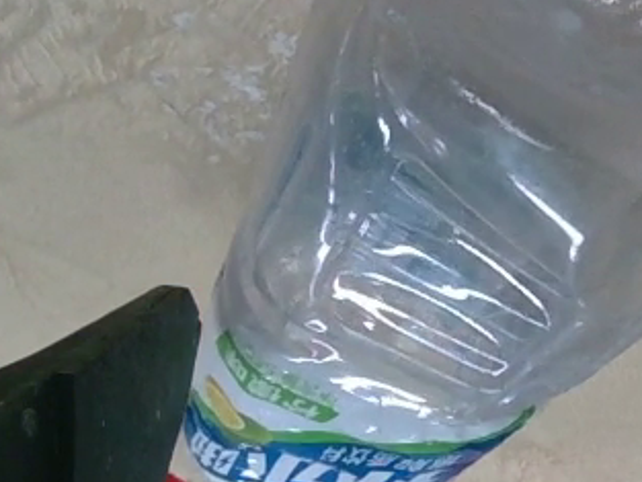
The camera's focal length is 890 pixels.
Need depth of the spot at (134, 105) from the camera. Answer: 0.211 metres
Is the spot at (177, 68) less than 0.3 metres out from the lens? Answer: yes
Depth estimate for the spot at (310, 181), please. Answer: 0.132 metres
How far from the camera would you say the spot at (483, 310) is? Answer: 0.130 metres
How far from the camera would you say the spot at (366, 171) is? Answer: 0.126 metres
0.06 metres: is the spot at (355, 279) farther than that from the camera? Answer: yes
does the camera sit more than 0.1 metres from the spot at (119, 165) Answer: yes
